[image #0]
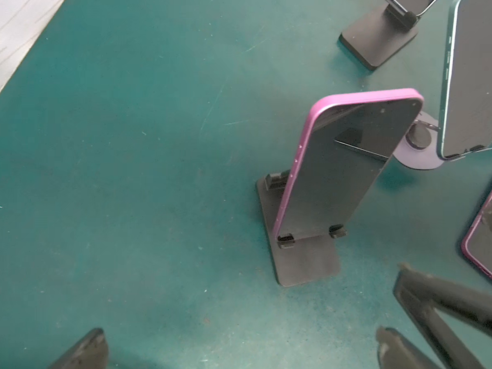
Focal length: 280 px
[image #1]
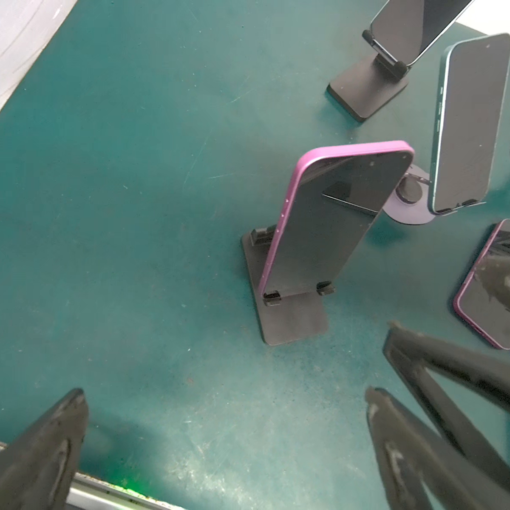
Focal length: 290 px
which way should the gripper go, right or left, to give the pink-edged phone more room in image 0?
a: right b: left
b
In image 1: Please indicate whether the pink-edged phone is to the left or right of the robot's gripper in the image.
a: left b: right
b
